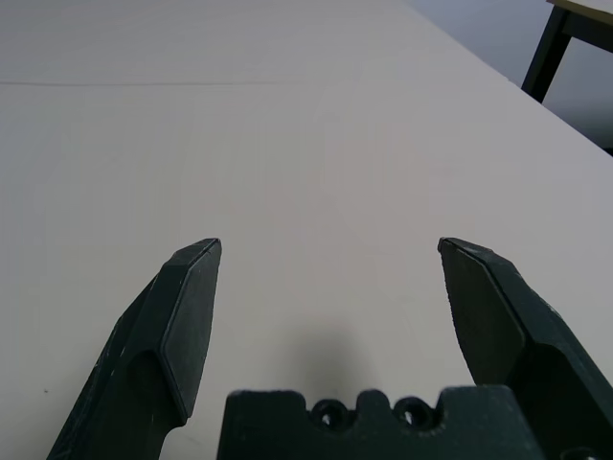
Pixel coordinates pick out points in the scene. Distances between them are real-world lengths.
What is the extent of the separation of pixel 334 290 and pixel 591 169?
228 millimetres

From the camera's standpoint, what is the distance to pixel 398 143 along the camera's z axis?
31.0cm

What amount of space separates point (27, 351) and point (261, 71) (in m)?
0.377

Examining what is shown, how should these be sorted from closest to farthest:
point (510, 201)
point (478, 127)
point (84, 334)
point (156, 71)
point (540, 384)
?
point (540, 384), point (84, 334), point (510, 201), point (478, 127), point (156, 71)

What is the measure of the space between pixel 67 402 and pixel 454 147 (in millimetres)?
297

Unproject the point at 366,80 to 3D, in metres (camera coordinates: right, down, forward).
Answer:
(0.073, -0.166, 0.419)

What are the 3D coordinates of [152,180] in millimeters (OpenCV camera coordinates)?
(-105, -35, 268)

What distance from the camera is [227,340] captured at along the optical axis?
6.61 inches

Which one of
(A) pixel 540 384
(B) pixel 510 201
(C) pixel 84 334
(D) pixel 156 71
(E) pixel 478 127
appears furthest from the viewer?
(D) pixel 156 71

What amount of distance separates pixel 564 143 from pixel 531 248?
0.500ft

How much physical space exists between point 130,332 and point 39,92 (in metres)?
0.428

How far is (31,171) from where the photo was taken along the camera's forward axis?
277 mm

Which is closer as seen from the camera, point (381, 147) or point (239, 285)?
point (239, 285)

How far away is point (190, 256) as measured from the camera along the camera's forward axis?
10.5 centimetres

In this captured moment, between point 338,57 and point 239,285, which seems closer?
point 239,285

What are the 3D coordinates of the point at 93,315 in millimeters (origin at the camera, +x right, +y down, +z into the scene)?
(-98, 40, 178)

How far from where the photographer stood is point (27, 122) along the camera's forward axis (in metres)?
0.340

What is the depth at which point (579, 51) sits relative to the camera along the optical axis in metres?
1.495

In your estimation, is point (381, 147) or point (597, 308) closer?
point (597, 308)

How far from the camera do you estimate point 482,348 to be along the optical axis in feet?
0.316

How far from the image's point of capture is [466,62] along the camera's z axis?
1.534ft

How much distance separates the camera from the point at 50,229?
0.743 ft

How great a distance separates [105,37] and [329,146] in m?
0.461
